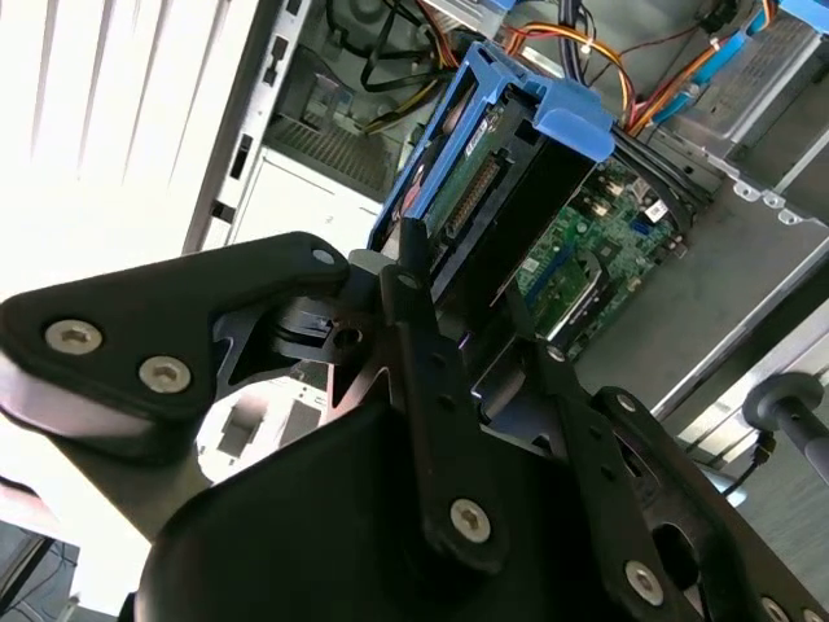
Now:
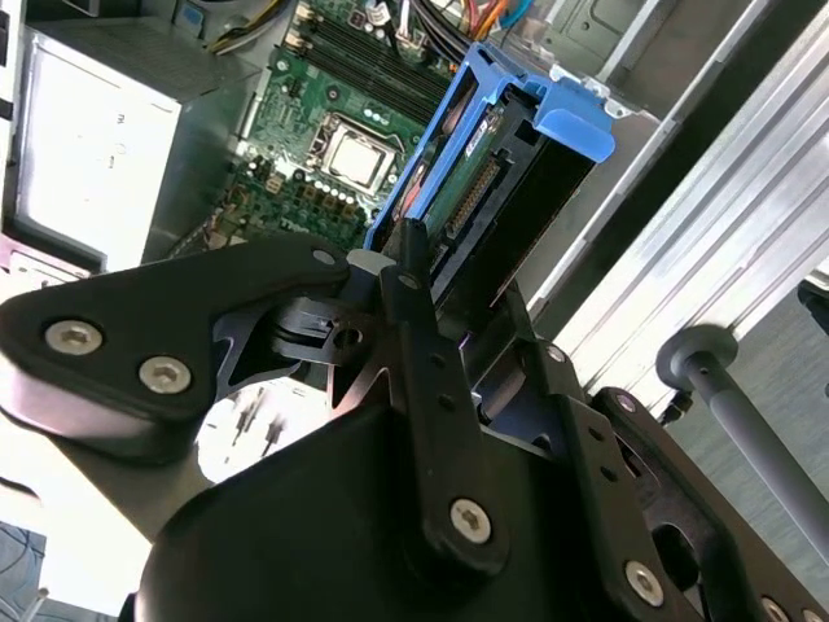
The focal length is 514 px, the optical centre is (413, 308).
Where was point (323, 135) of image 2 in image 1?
hidden
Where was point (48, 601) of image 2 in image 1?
[78, 609]
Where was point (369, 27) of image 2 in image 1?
hidden
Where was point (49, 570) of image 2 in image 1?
[81, 580]
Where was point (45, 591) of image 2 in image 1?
[76, 599]
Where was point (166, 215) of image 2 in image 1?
hidden
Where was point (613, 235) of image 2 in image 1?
[772, 324]
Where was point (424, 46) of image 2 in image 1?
hidden
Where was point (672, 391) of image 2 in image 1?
[755, 432]
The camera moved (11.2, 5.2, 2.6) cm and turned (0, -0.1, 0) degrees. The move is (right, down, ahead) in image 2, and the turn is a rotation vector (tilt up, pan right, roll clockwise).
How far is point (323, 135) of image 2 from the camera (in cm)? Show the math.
In image 1: hidden, so can't triangulate
Depth ≈ 41.7 cm
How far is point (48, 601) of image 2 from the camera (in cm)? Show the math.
In image 1: (78, 609)
Lens distortion: small
Corrected for the turn = (78, 609) rotated by (0, 0.1, 0) degrees = (79, 609)
Shift in x = 79 − 48 = 31 px
Pixels from centre = 79 − 413 = -334 px
Depth = (focal length × move right − pixels from centre × move ahead) ÷ shift = (514 × 11.2 − (-334) × 2.6) ÷ 31 = (5756.8 − (-868.4)) ÷ 31 = 6625.2 ÷ 31 = 213.7 cm
